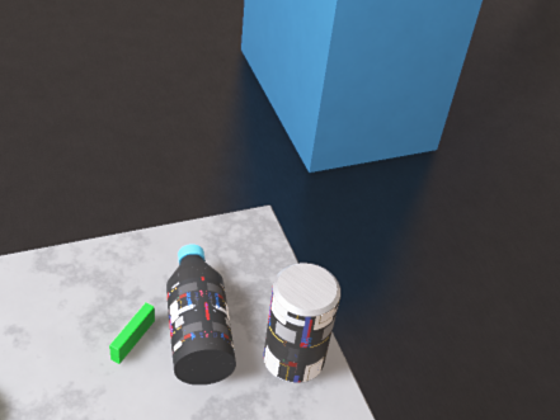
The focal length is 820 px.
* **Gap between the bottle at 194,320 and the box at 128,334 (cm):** 1.4
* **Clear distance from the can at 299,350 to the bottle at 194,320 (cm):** 3.4
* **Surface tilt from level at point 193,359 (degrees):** 89
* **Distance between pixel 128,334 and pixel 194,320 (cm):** 7.7
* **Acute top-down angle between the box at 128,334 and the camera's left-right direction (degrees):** 63
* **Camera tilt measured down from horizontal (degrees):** 45
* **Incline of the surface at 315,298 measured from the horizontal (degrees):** 0
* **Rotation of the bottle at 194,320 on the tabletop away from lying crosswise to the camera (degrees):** 81
